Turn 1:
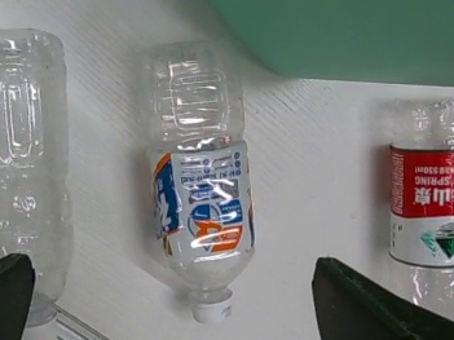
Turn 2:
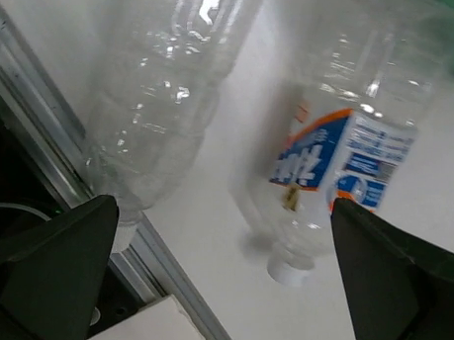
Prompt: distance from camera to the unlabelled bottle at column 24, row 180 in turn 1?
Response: 32.5 centimetres

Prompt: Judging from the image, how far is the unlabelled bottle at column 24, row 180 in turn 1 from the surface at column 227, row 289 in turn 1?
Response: 16.4 centimetres

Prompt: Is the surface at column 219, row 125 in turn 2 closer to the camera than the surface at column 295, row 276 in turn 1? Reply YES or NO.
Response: YES

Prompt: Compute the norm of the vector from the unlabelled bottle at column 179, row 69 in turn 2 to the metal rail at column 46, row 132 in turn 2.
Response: 9.8 centimetres

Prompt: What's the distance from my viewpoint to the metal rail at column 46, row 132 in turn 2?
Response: 24.3 centimetres

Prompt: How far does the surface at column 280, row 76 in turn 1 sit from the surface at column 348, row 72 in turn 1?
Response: 12.2 centimetres

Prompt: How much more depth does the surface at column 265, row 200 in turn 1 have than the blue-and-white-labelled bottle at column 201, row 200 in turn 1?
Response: 7.9 centimetres

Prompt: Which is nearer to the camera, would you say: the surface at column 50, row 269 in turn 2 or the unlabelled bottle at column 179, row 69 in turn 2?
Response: the surface at column 50, row 269 in turn 2

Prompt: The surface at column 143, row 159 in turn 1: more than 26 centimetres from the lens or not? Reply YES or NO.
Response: YES

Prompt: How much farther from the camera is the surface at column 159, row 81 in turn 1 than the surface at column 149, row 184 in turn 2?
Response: 14.2 centimetres

